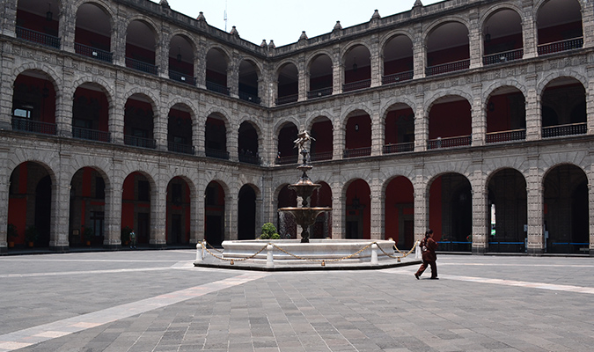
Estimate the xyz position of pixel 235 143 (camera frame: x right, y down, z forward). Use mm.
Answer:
(-4120, -2207, 33656)

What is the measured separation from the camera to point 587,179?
2614 cm

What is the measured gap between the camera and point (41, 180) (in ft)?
92.8

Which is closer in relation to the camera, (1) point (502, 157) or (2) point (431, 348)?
(2) point (431, 348)

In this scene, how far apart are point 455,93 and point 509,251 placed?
30.5 feet

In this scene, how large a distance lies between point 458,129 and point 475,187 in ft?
18.0

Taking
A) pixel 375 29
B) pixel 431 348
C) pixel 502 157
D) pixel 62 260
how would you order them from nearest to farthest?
pixel 431 348
pixel 62 260
pixel 502 157
pixel 375 29

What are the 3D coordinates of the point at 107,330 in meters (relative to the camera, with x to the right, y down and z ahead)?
(-2.57, 2.10, 6.84)

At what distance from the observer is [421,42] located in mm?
29828

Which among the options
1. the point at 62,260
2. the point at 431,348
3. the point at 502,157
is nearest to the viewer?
the point at 431,348

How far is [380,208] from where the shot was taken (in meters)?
30.6

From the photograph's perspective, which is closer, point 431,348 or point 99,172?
point 431,348

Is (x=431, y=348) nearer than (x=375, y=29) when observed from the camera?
Yes

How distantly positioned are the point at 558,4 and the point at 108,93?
80.4ft

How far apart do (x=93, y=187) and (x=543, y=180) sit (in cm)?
2531

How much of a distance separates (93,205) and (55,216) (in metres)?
5.86

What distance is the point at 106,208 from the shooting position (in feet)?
89.0

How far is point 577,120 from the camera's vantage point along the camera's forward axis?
27500 mm

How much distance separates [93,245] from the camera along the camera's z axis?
99.5 feet

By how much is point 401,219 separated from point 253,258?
18.3 metres

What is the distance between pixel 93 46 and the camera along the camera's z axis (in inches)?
1195

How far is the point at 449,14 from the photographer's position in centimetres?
2883

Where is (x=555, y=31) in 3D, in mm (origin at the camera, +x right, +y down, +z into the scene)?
(14743, -8249, 28672)
